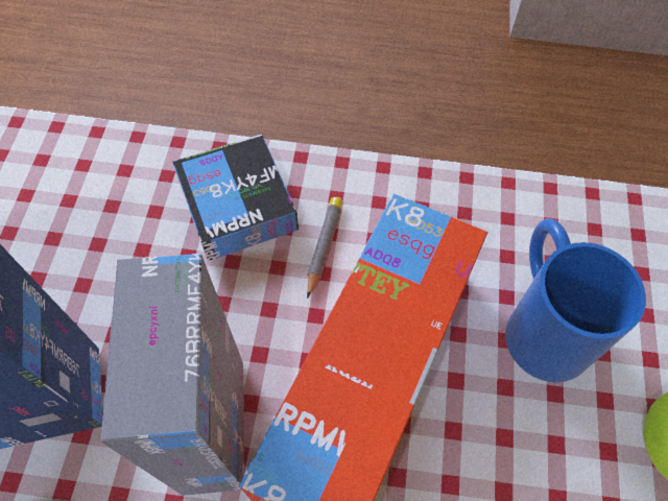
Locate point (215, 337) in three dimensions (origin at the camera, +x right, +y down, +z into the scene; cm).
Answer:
(-6.2, 4.6, 33.6)

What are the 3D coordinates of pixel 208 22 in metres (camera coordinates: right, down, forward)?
(-0.335, -0.608, 1.711)

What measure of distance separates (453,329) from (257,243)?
16.5cm

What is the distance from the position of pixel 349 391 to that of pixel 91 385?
6.99 inches

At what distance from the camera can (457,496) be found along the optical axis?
413mm

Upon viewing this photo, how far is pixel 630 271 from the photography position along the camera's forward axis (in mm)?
393

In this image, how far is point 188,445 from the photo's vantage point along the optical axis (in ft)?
0.94

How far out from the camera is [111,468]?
1.384 ft

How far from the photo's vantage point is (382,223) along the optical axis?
0.42 m

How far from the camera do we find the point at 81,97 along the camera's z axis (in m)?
1.58

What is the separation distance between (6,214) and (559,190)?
44.9 centimetres

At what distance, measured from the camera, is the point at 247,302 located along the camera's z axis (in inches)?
18.83

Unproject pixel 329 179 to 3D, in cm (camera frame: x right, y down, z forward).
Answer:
(-0.4, -6.0, 53.1)

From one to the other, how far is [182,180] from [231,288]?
0.09 metres

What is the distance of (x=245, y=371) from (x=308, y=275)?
0.277 ft

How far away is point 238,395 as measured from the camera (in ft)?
1.36

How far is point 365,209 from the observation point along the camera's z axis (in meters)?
0.52
